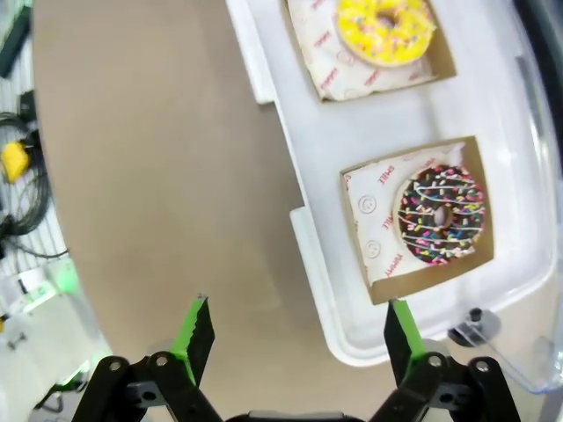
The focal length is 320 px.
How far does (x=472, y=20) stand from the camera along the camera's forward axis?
0.870 ft

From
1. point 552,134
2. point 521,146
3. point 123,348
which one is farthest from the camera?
point 123,348

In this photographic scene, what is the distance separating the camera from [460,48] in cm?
27.2

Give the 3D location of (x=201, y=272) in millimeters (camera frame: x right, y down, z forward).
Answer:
(-82, 55, 314)

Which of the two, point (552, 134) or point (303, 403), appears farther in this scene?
point (303, 403)

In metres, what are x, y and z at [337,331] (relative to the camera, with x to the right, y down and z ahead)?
(0.054, 0.112, 0.298)

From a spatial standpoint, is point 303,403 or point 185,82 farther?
point 303,403

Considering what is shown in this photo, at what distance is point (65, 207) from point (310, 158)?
0.898 feet

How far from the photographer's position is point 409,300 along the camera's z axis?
31.0 centimetres

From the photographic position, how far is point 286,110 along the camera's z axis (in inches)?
11.01

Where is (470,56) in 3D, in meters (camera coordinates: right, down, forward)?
(0.205, -0.176, 0.273)

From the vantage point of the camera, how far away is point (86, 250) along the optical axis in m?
0.310

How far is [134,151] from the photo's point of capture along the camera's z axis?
294 mm

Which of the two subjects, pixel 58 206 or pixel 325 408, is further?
pixel 325 408

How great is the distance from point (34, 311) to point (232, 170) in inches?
15.85

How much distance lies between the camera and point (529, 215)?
0.992 feet

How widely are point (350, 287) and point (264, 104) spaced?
0.641 ft

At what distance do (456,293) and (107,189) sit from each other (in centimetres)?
39.0

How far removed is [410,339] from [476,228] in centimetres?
21.8

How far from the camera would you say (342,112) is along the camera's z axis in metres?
0.280

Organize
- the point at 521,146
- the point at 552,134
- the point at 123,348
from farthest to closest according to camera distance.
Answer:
1. the point at 123,348
2. the point at 521,146
3. the point at 552,134

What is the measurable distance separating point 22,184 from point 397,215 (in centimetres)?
59.3

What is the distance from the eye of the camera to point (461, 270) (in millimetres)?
280
